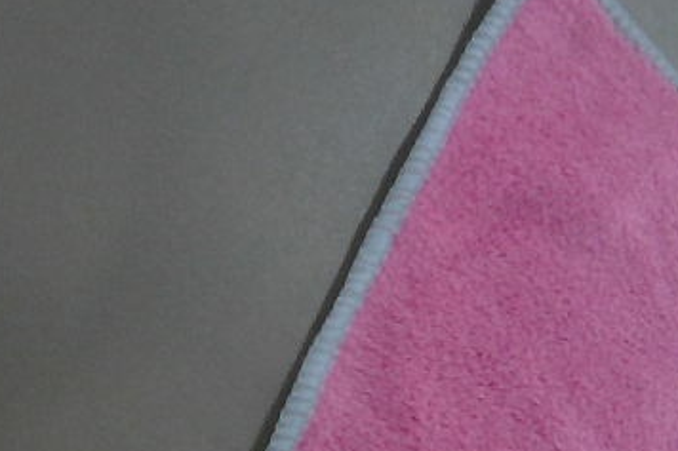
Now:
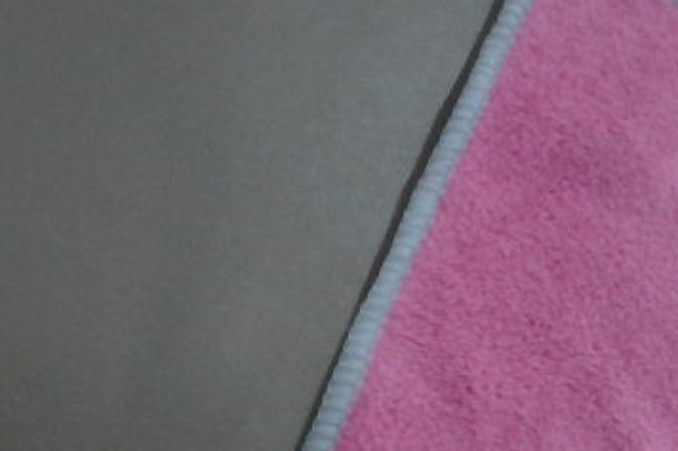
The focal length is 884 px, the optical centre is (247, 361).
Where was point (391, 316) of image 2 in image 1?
[343, 349]
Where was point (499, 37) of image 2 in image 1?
[460, 80]
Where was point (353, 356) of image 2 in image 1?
[305, 387]
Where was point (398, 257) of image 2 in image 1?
[352, 292]
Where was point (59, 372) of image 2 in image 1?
[21, 397]
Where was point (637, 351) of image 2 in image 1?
[581, 383]
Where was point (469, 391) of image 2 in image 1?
[414, 420]
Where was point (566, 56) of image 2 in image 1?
[525, 98]
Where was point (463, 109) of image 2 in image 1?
[421, 150]
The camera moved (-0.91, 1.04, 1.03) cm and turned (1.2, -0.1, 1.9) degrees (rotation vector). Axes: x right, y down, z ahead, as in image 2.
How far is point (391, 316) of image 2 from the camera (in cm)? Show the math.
In image 1: (343, 349)
Lens distortion: small
Corrected for the turn = (343, 349) rotated by (-1.2, 0.1, -1.9) degrees = (344, 364)
Disparity in y = 364 - 316 = 48 px
Pixels from centre = 364 - 361 = 3 px
Depth = (focal length × move down - pixels from centre × move ahead) / disparity = (884 × 1.04 - 3 × 1.03) / 48 = (919.36 - 3.09) / 48 = 916.27 / 48 = 19.1 cm
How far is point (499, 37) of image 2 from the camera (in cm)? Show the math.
In image 1: (460, 80)
Lens distortion: small
Corrected for the turn = (460, 80) rotated by (-1.2, 0.1, -1.9) degrees = (451, 93)
Disparity in y = 93 - 37 = 56 px
Pixels from centre = 93 - 361 = -268 px
Depth = (focal length × move down - pixels from centre × move ahead) / disparity = (884 × 1.04 - (-268) × 1.03) / 56 = (919.36 - (-276.04)) / 56 = 1195.4 / 56 = 21.3 cm
